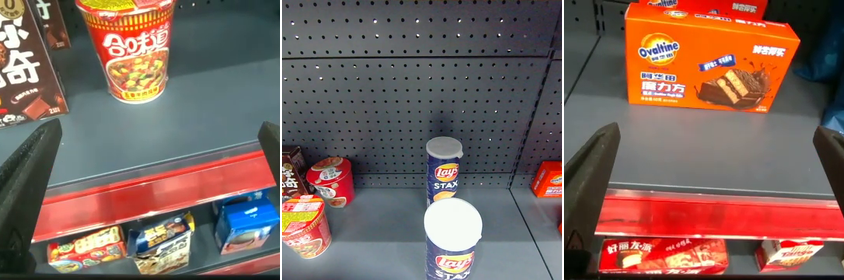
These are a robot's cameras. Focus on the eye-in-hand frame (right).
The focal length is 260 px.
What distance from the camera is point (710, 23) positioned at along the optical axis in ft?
0.835

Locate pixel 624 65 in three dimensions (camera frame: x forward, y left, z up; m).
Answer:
(0.360, 0.113, 0.106)

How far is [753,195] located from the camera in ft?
0.807

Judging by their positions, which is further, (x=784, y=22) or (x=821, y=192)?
(x=784, y=22)

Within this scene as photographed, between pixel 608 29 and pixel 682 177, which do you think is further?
pixel 608 29

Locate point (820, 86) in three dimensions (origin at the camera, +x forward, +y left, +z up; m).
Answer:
(0.408, -0.185, 0.085)

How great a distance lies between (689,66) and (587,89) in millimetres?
133

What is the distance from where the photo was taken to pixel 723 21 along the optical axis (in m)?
0.265

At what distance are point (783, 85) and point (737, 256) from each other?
0.432m

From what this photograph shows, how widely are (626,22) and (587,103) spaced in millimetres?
109

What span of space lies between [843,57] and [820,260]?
53.0 cm

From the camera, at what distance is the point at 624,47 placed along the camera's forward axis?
0.395 meters

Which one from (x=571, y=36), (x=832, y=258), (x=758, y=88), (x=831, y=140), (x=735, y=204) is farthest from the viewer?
(x=832, y=258)

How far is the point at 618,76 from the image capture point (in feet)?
1.116

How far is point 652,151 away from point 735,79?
126 mm

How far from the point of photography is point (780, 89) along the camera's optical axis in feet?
1.262

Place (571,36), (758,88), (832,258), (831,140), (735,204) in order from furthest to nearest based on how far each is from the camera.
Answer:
(832,258)
(571,36)
(758,88)
(735,204)
(831,140)

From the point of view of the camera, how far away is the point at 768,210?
0.243 m

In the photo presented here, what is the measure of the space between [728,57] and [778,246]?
1.378 feet

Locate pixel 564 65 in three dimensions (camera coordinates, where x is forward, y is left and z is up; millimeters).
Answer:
(338, 187, 101)

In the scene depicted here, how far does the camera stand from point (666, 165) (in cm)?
25.1

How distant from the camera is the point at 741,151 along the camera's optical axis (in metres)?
0.282

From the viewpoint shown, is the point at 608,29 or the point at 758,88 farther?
the point at 608,29
